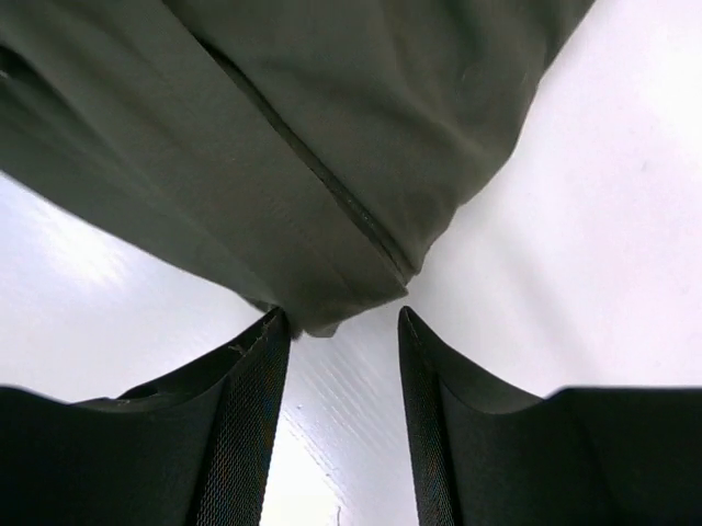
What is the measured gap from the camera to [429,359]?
0.310 ft

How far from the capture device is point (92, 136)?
168 millimetres

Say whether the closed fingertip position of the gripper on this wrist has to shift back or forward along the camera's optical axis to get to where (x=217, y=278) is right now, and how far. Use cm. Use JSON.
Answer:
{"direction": "forward", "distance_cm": 4.2}

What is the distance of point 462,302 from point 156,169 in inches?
6.23

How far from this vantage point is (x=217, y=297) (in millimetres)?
209

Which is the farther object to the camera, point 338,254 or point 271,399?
point 338,254

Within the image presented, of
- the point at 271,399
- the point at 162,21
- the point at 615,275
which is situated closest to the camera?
the point at 271,399

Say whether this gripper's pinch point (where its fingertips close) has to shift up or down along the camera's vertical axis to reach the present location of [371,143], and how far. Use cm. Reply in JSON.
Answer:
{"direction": "up", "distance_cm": 6.5}

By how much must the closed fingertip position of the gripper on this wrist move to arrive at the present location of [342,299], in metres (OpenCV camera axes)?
(-0.002, -0.002, 0.027)

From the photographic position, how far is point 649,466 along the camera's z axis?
3.0 centimetres

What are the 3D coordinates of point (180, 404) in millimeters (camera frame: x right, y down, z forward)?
(-28, 23, 66)

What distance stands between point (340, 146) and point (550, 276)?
13.9 cm

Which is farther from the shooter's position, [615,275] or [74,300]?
[615,275]

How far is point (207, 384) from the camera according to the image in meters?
0.080

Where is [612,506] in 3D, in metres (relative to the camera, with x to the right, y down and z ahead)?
(0.017, 0.017, 0.029)

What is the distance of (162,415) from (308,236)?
11.6 cm

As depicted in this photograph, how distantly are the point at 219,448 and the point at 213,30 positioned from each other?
0.488 feet

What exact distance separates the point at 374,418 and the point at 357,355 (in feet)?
0.131

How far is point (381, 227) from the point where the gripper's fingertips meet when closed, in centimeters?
4.4

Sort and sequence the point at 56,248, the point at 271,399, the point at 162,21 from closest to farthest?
the point at 271,399
the point at 162,21
the point at 56,248

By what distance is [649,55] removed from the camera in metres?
0.212

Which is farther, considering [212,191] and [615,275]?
[615,275]

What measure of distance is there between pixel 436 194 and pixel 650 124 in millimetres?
133

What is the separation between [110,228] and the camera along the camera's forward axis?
0.187m

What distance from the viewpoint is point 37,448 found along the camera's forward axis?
0.038 metres

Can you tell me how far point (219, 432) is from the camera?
75mm

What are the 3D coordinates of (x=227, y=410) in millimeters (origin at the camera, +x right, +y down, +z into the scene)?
(-25, 28, 79)
